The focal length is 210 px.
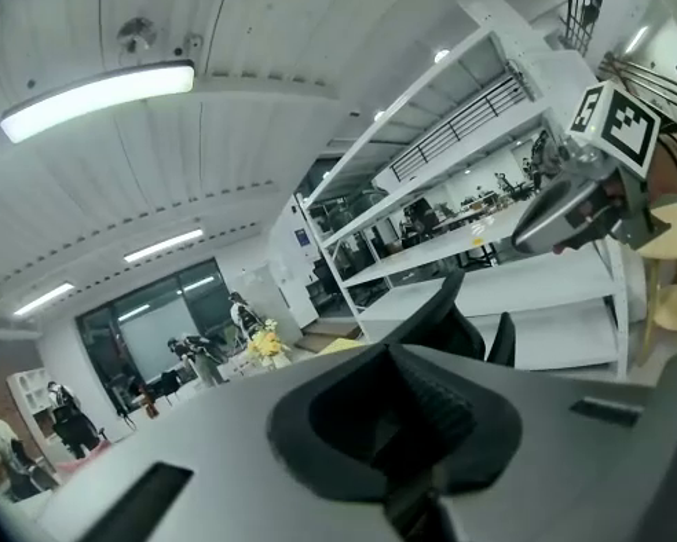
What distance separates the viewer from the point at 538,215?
15.5 centimetres

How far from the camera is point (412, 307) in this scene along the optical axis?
1.662 m

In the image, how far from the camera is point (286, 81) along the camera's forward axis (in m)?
1.442

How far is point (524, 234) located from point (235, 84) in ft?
6.626

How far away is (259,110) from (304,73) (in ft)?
1.915

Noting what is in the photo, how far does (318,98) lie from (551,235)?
2.219m

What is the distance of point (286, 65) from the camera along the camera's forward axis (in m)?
1.285

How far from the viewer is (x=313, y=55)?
4.122 feet

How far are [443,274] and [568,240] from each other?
10.821ft

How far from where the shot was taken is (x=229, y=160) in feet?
7.489

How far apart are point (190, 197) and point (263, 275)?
2309mm

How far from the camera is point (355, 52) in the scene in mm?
1334

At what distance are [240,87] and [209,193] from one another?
191.8cm

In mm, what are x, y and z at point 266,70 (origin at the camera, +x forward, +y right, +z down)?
(1271, -694, -1616)

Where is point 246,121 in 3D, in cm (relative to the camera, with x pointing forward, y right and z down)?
(179.9, -101.3, -148.8)

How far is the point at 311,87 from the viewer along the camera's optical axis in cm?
157.4

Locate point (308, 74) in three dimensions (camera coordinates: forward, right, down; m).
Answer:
(1.466, -0.367, -1.794)

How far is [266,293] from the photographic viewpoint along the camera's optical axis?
4551 mm
